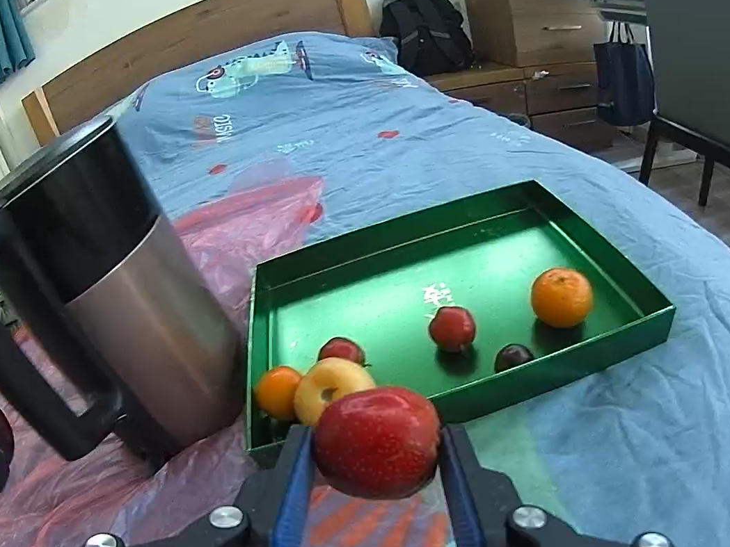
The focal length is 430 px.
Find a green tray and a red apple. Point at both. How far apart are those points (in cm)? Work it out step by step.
Green tray: at (374, 283), depth ≈ 38.9 cm
Red apple: at (374, 437), depth ≈ 10.4 cm
Offset in the image plane ≈ 6.5 cm
Depth offset = 38.9 - 10.4 = 28.5 cm
Distance = √(offset in the image plane² + depth offset²) = √(6.5² + 28.5²) = 29.2 cm
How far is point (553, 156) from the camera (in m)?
0.518
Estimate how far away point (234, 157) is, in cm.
85.9
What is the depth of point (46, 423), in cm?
17.7
